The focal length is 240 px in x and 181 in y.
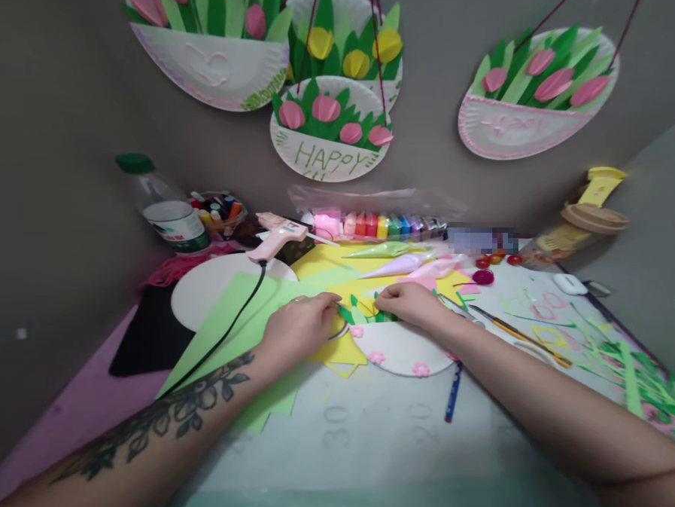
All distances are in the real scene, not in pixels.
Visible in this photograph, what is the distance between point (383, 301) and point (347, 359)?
0.363ft

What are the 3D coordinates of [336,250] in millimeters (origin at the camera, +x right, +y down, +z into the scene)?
(-1, -8, 473)

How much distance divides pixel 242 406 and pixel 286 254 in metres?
0.26

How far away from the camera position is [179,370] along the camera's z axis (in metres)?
0.30

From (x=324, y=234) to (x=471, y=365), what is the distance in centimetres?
34.8

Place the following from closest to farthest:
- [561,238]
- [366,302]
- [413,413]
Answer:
[413,413] < [366,302] < [561,238]

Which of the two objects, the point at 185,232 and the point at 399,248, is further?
the point at 399,248

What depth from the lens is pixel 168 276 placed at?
375 millimetres

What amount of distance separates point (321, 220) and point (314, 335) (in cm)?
28.8

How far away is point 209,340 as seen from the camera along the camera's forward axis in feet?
1.05

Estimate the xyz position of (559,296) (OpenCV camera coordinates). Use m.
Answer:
(0.423, 0.109, 0.424)

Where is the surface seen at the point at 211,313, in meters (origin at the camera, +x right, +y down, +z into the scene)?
(-0.177, 0.112, 0.348)

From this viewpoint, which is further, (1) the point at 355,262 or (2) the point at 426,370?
(1) the point at 355,262

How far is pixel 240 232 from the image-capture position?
439mm

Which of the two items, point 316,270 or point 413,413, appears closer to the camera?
point 413,413

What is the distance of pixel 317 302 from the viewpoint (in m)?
0.30

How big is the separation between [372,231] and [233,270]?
0.28 m

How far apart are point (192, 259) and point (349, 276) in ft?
0.89

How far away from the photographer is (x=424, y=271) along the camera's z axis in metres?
0.42

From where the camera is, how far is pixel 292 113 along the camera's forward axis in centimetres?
31.0

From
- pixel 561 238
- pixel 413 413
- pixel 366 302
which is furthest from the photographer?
pixel 561 238

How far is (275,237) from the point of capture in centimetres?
37.8

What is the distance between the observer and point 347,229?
1.600ft
